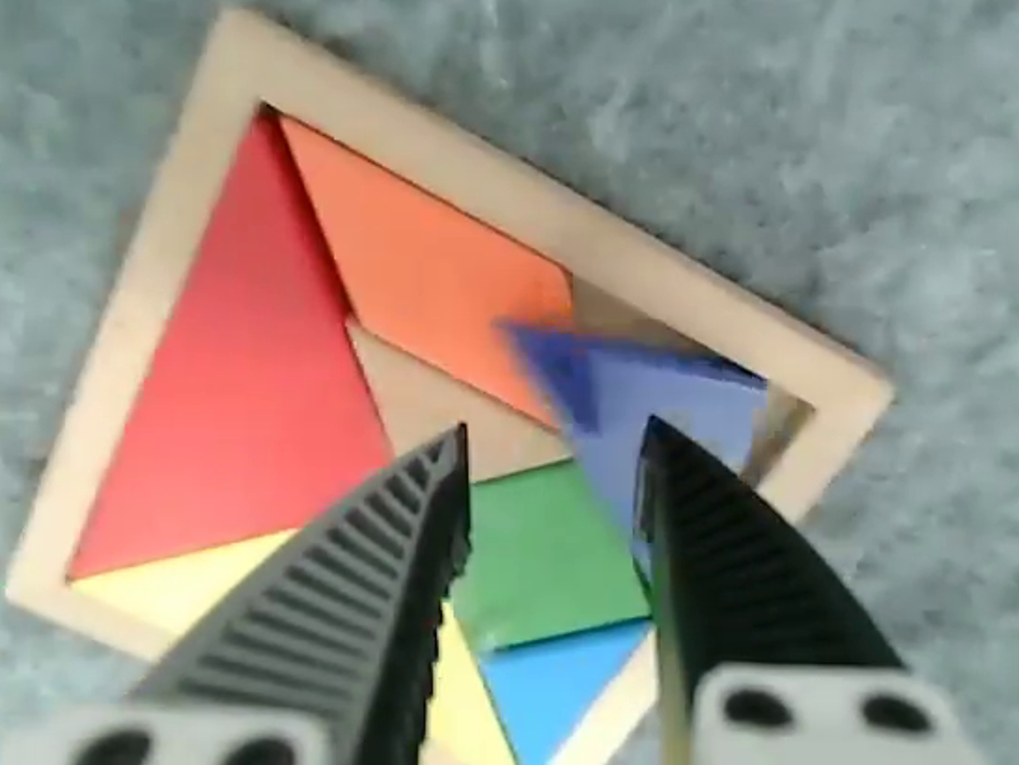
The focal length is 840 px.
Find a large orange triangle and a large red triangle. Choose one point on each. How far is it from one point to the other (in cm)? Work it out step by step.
Large orange triangle: at (433, 271), depth ~ 13.5 cm
Large red triangle: at (239, 377), depth ~ 14.3 cm
Difference across the image ~ 3.8 cm
Depth difference = 14.3 - 13.5 = 0.8 cm
Distance = sqrt(difference across the image**2 + depth difference**2) = sqrt(3.8**2 + 0.8**2) = 3.9 cm
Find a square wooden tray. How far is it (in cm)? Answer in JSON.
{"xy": [221, 58], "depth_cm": 12.4}
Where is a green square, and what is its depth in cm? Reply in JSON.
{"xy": [545, 553], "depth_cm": 15.4}
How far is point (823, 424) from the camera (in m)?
0.145
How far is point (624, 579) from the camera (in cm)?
15.6
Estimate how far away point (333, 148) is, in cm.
12.8
